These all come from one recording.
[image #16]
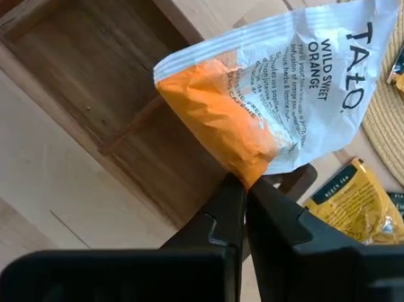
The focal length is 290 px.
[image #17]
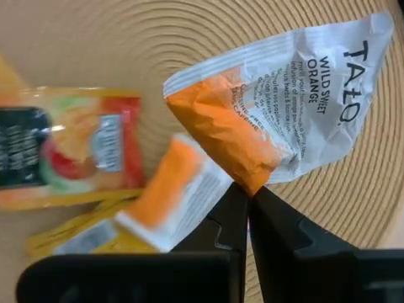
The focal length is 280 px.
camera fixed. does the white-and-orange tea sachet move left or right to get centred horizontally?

left

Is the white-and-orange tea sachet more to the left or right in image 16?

right

